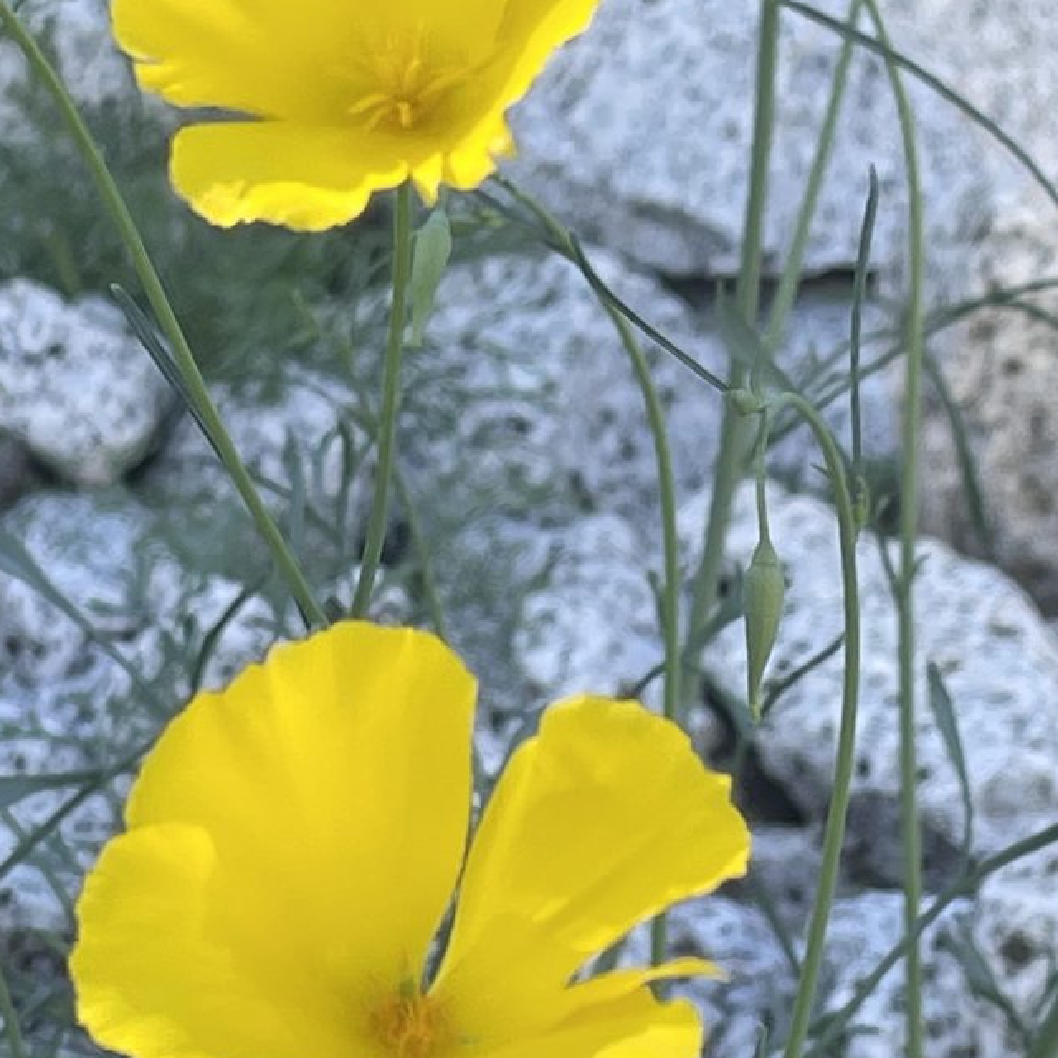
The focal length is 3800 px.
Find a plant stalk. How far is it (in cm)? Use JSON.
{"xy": [389, 407], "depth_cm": 27.7}
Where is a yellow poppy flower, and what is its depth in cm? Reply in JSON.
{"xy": [366, 886], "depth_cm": 27.0}
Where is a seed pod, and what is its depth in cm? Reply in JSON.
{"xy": [761, 614], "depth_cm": 26.4}
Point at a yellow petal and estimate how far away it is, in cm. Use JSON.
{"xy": [281, 858], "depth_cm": 26.6}
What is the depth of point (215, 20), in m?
0.295
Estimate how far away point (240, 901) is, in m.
0.263
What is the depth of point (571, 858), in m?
0.265
